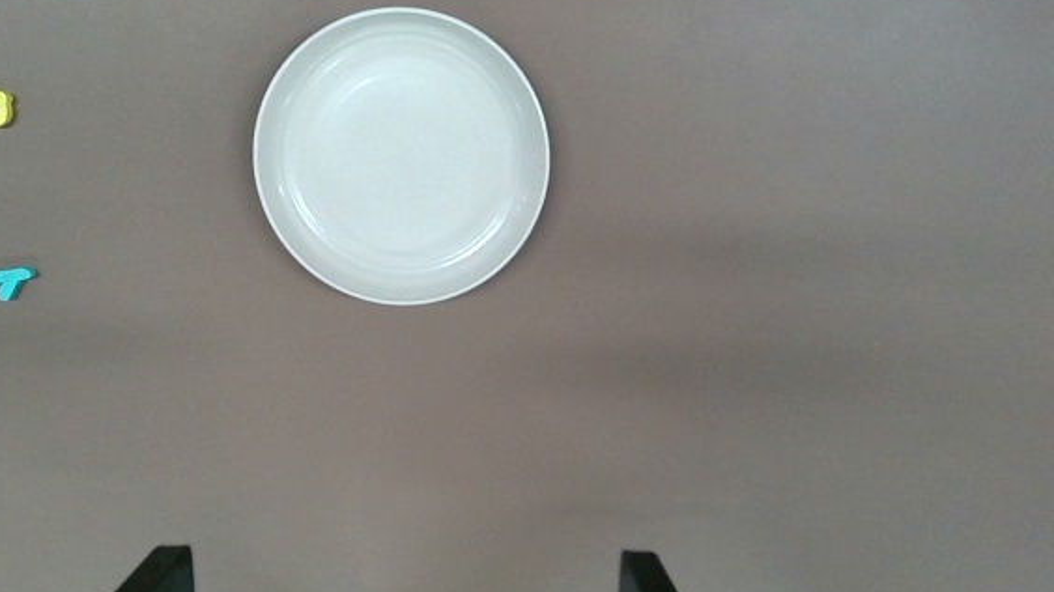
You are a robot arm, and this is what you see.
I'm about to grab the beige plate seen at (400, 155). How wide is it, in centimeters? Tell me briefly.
The true width of the beige plate seen at (400, 155) is 19.8 cm.
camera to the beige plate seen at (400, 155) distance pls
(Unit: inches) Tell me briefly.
The estimated depth of the beige plate seen at (400, 155) from the camera is 19.7 in.
